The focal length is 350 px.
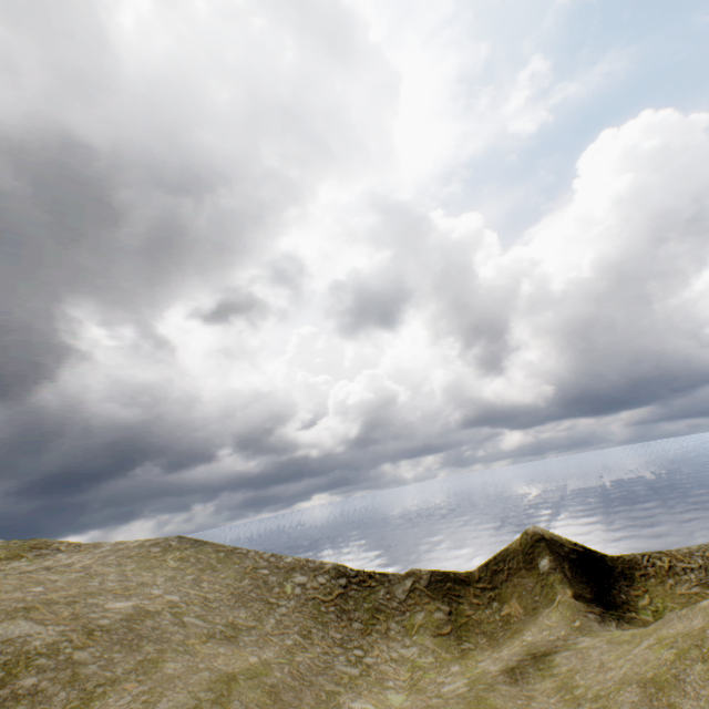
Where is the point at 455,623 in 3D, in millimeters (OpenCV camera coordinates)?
(6795, 18010, 23766)

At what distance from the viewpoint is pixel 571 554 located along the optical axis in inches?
1016

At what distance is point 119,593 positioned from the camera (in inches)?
754

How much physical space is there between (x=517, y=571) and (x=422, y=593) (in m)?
7.11

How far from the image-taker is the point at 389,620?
2447cm

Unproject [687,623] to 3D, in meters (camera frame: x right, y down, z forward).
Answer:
(10.62, 8.57, 11.31)

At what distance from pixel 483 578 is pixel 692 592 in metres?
12.6

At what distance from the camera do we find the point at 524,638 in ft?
64.2

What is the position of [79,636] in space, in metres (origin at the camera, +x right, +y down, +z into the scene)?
(-11.16, 11.43, 14.38)

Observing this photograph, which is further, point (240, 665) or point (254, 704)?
point (240, 665)

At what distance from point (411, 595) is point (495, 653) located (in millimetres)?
7658

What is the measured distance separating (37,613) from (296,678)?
1160 centimetres

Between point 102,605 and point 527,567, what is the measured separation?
26253 mm

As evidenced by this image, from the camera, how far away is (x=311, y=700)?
46.8ft

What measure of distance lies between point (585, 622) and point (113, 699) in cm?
2167

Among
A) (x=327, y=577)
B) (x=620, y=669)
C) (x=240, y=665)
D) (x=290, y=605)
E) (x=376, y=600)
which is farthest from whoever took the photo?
(x=327, y=577)

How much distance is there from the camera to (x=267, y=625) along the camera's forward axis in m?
21.1

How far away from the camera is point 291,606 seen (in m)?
24.2

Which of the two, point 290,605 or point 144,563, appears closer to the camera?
point 290,605

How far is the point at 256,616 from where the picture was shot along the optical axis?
21.7m

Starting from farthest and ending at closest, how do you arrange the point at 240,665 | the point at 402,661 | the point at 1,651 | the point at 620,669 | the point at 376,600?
the point at 376,600, the point at 402,661, the point at 240,665, the point at 1,651, the point at 620,669

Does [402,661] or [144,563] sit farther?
[144,563]

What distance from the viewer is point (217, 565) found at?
91.7ft
